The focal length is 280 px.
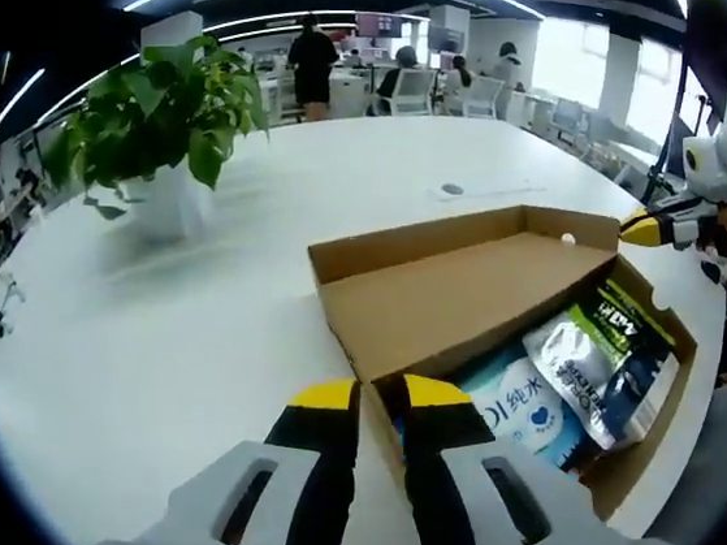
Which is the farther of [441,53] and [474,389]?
[441,53]

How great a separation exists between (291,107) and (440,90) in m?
1.918

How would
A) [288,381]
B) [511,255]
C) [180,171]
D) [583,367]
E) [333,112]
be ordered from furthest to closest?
[333,112] → [180,171] → [511,255] → [288,381] → [583,367]

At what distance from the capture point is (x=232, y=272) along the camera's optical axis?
315mm

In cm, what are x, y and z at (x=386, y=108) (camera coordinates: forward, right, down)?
(236.7, 21.2, -161.5)

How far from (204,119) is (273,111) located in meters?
2.911

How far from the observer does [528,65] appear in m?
3.486

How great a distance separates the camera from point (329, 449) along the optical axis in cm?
6.6

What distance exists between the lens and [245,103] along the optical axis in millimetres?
322

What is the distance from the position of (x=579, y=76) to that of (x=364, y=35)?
12.654 ft

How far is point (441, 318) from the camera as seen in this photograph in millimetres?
177

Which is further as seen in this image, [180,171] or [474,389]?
[180,171]

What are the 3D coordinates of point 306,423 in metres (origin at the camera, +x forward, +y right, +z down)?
(0.078, -0.019, 0.049)

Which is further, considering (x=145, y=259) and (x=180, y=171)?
(x=145, y=259)

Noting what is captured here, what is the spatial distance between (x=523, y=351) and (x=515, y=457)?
160 mm

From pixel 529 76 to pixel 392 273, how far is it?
5.945 m

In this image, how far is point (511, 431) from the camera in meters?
0.147

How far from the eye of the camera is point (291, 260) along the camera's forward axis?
1.085 feet

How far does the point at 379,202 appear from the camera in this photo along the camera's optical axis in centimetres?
42.9

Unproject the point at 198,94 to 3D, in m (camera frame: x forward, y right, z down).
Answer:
(0.254, -0.222, -0.226)

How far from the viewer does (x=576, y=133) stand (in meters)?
2.977

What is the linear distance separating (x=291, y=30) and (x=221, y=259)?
687.5 centimetres

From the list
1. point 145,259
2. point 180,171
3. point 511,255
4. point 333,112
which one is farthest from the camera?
point 333,112
